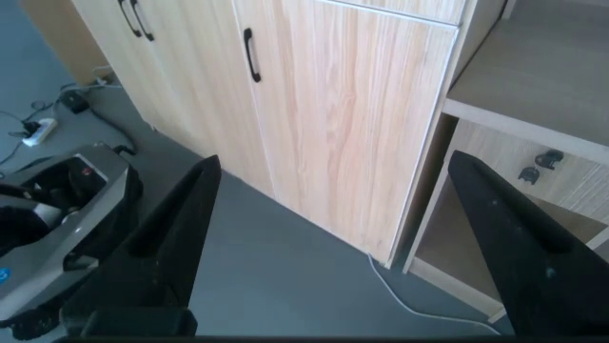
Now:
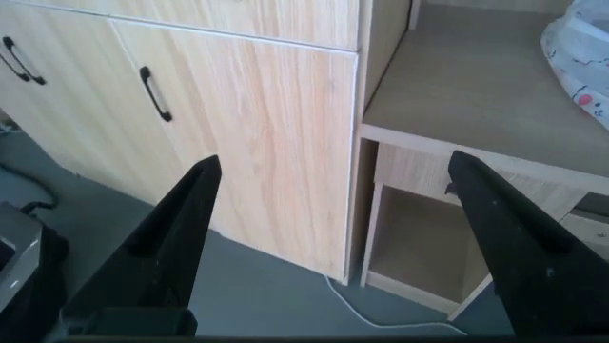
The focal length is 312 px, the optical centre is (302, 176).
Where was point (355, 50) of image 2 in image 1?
[457, 24]
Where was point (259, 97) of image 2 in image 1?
[350, 65]
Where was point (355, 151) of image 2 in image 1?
[432, 125]
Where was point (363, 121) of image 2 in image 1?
[448, 96]
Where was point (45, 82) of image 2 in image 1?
[153, 38]
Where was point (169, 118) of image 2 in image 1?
[259, 79]
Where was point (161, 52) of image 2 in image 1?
[268, 16]
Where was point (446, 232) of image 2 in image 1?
hidden
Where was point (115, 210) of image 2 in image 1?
[184, 165]
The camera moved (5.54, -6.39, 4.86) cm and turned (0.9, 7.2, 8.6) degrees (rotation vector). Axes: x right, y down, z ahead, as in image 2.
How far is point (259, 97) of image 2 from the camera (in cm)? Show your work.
Match in image 1: (350, 65)
Lens distortion: small
With the camera's turn undone = (350, 65) rotated by (-0.9, -7.2, -8.6) degrees = (294, 68)
Shift in x = 294 - 259 = 35 px
Pixels from centre = 294 - 302 = -8 px
Depth = (focal length * move right - pixels from centre * move ahead) / shift = (312 * 5.54 - (-8) * 4.86) / 35 = (1728.48 - (-38.88)) / 35 = 1767.36 / 35 = 50.5 cm
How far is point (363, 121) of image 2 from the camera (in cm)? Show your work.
Match in image 1: (448, 96)
Lens distortion: small
With the camera's turn undone = (448, 96) rotated by (-0.9, -7.2, -8.6) degrees = (390, 88)
Shift in y = 88 - 121 = -33 px
Pixels from centre = 88 - 176 = -88 px
Depth = (focal length * move down - pixels from centre * move ahead) / shift = (312 * (-6.39) - (-88) * 4.86) / (-33) = (-1993.68 - (-427.68)) / (-33) = -1566 / (-33) = 47.5 cm
